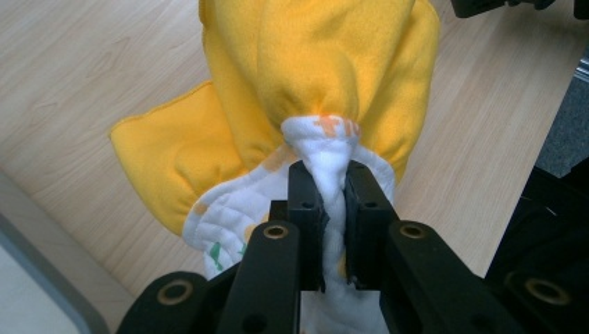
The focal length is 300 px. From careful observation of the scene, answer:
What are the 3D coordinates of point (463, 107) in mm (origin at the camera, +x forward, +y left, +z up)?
(286, -161, 57)

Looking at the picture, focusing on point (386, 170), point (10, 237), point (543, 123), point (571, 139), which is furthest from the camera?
point (571, 139)

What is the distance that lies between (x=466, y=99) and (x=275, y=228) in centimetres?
28.6

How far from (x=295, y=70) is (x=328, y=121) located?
1.8 centimetres

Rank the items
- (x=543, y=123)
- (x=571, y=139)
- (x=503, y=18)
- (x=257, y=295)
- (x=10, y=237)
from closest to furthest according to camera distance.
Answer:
(x=257, y=295), (x=10, y=237), (x=543, y=123), (x=503, y=18), (x=571, y=139)

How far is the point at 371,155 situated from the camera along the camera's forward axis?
11.2 centimetres

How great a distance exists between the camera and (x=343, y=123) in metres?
0.09

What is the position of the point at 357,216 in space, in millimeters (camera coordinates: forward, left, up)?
(78, -16, -13)

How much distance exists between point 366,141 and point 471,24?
29.5 centimetres

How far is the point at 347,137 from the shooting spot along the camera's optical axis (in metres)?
0.09

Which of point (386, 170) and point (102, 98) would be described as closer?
point (386, 170)

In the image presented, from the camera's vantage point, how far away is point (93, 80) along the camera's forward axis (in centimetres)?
30.5

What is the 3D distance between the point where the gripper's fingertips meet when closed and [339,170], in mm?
23

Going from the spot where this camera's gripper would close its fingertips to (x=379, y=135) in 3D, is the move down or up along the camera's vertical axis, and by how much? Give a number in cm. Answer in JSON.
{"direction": "up", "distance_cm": 2.0}

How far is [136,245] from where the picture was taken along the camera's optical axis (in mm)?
249

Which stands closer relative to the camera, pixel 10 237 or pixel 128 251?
pixel 10 237

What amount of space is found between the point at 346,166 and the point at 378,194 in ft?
0.05

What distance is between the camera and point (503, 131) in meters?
0.28

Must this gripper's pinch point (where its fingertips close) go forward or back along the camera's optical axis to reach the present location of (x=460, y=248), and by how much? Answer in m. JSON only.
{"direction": "forward", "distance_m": 0.130}

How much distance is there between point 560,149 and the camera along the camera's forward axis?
0.95 m

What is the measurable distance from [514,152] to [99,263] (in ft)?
1.22

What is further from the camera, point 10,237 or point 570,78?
point 570,78

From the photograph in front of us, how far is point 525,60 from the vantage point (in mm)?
302

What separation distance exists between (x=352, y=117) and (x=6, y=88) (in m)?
0.38

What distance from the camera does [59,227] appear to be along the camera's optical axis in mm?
249

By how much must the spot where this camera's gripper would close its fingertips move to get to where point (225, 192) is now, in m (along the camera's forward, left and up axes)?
(0.011, 0.038, -0.003)

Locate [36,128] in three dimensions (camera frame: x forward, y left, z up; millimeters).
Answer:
(287, 248, 37)
